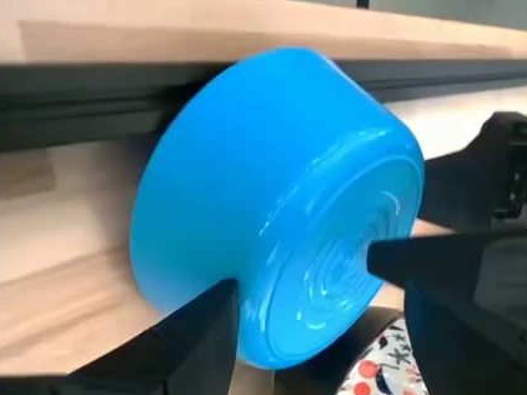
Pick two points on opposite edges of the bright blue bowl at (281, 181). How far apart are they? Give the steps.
Real span ≈ 7.1 cm
Edges: (164, 136), (365, 257)
Span in pixels = √((365 - 164)² + (257 - 136)²) = 235 px
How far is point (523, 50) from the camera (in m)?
0.307
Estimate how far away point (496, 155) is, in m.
0.179
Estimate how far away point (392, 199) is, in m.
0.130
